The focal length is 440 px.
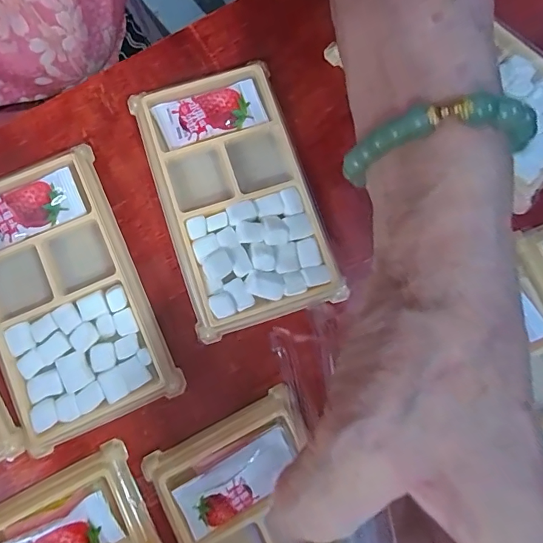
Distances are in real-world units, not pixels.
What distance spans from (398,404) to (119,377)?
140mm

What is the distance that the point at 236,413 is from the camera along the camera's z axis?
9.01 inches

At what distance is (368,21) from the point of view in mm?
172

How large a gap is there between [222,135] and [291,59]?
6.8 cm

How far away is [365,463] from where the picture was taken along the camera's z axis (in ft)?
0.391

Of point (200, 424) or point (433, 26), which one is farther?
point (200, 424)

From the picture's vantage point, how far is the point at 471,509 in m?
0.134

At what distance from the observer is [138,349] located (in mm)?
214

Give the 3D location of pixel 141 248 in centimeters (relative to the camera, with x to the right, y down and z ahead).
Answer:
(-7.1, -1.3, 22.6)

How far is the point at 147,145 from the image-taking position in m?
0.225

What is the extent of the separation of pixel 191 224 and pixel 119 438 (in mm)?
111

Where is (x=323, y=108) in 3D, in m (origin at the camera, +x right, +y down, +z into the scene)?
(0.028, -0.095, 0.250)

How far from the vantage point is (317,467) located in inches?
5.04

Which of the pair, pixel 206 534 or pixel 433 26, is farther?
pixel 206 534

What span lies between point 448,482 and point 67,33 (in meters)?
0.272

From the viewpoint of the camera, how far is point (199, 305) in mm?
223

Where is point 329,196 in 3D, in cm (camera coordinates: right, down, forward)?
(3.0, -4.4, 25.3)

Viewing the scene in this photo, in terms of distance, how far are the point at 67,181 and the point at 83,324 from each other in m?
0.073

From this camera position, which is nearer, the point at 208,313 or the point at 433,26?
the point at 433,26

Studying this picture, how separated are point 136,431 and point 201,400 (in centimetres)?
3.5

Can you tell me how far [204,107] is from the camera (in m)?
0.224
